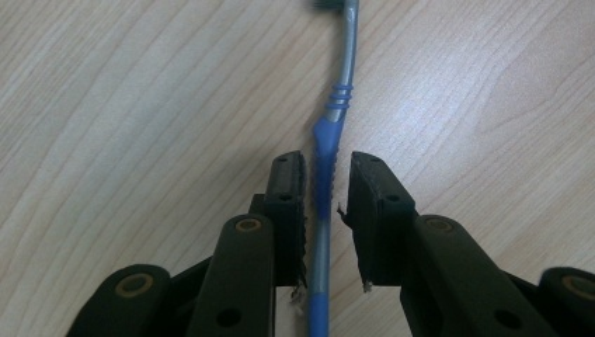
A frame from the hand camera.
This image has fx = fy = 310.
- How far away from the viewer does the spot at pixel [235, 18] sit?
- Roughly 114 mm.
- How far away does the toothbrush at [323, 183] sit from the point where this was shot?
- That's 102 mm.
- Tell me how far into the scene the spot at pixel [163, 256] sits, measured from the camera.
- About 127 mm from the camera.
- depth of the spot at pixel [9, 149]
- Depth: 118 mm.
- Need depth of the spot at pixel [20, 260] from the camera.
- About 125 mm.
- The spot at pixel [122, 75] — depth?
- Roughly 115 mm from the viewpoint.
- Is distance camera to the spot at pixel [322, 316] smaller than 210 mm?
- Yep
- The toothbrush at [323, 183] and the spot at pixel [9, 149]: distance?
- Roughly 123 mm.
